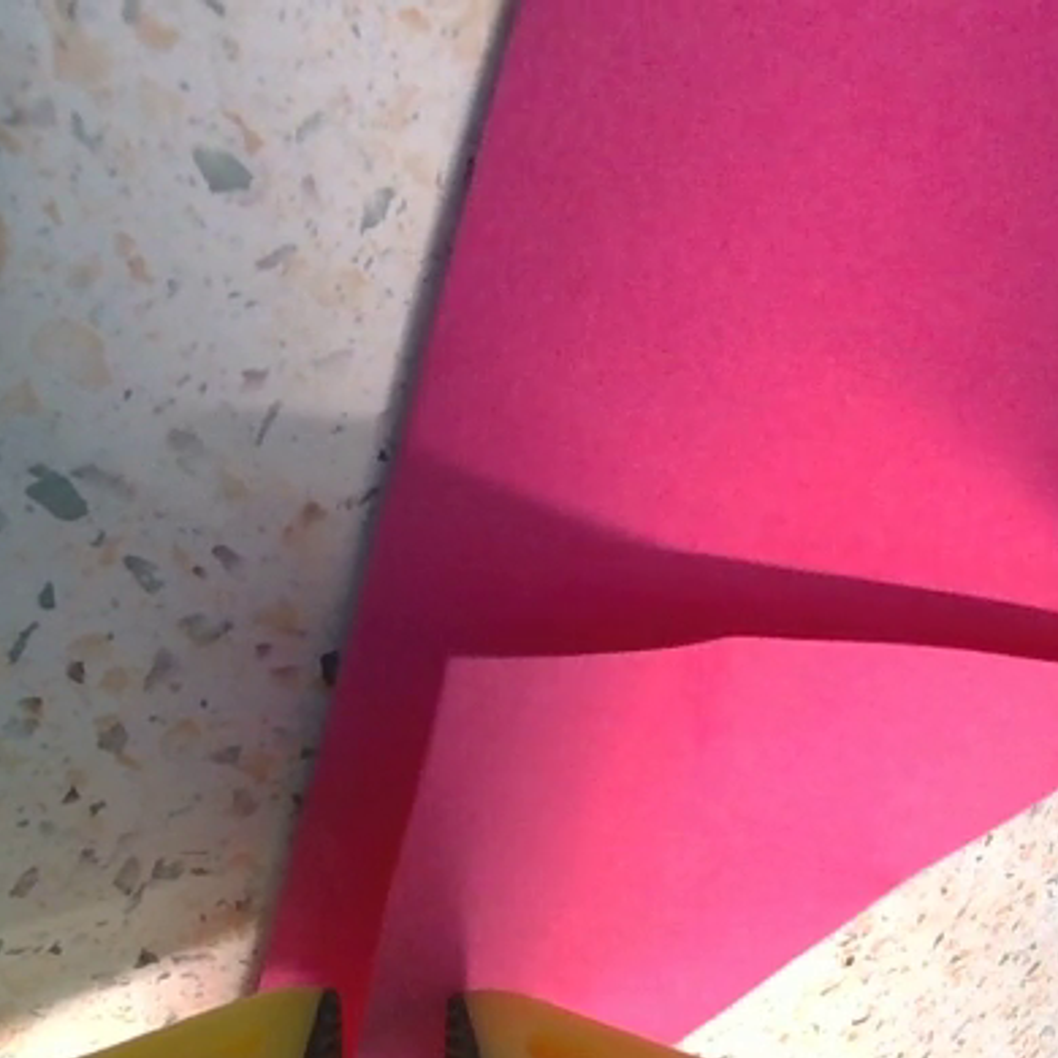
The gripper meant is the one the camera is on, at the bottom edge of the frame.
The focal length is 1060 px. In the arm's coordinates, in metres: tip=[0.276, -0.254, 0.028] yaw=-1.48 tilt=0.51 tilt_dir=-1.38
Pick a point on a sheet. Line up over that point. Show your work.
Sheet: at (815, 408)
Where the gripper would land: (327, 947)
Error right in the picture ≈ 0.054 m
Error up in the picture ≈ 0.048 m
Picture right, in the arm's axes = (cos(yaw), sin(yaw)) = (cos(-1.48), sin(-1.48)) = (0.091, -0.996)
Picture up, in the arm's axes = (-sin(yaw), cos(yaw)) = (0.996, 0.091)
Move = error right × picture right + error up × picture up = 0.054 × (0.091, -0.996) + 0.048 × (0.996, 0.091) = (0.053, -0.049) m
Goal = tip + move = (0.276, -0.254) + (0.053, -0.049) = (0.329, -0.303) m
Length of the move = √(0.053² + (-0.049)²) = 0.072 m
Lined up before the move (within 0.02 m)? 0.072 ≥ 0.02, so no
